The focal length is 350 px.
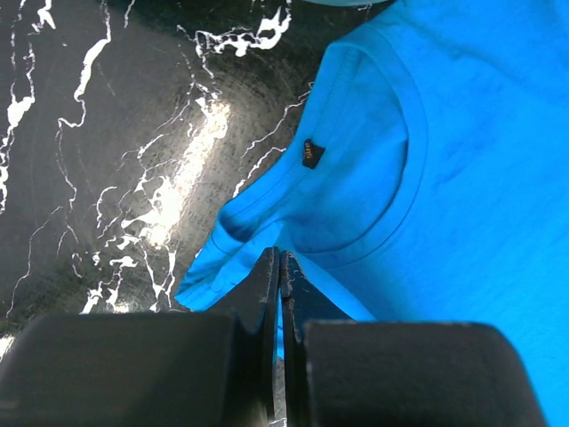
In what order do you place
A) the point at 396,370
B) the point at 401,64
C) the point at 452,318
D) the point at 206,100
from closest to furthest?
the point at 396,370, the point at 401,64, the point at 206,100, the point at 452,318

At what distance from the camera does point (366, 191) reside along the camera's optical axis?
250 mm

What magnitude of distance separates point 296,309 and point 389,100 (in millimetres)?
188

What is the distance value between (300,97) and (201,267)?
5.85 inches

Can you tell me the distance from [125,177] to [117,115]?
0.152 ft

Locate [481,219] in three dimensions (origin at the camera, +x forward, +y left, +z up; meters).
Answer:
(0.255, -0.145, -0.002)

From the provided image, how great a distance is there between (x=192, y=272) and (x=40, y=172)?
14.2 cm

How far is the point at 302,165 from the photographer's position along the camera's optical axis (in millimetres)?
248

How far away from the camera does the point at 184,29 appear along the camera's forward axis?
23.1cm

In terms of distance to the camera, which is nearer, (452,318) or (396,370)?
(396,370)

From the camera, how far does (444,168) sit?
245 mm

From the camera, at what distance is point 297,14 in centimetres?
22.4

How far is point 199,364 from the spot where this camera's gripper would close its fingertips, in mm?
108

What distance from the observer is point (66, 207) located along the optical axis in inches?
10.90

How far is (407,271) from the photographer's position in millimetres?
272

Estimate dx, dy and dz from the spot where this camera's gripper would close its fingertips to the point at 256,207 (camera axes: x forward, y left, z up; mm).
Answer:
(111, 20, 26)

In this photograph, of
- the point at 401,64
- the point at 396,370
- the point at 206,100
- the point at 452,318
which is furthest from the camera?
the point at 452,318

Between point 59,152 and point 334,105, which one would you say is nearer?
point 334,105

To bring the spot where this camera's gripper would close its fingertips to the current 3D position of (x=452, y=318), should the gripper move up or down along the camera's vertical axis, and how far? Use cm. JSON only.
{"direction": "down", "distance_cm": 6.4}

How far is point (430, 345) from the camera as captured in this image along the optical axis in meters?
0.03

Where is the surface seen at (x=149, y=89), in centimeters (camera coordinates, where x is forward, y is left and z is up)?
(24.4, 9.6, 9.0)

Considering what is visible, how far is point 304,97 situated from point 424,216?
0.12 m

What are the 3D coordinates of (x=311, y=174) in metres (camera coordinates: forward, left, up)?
(0.249, -0.018, 0.030)

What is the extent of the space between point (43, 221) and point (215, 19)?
8.29 inches

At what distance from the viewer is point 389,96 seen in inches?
9.06

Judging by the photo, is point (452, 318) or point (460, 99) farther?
point (452, 318)

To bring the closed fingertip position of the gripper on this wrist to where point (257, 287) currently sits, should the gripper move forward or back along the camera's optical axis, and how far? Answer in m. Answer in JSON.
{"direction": "back", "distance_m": 0.046}
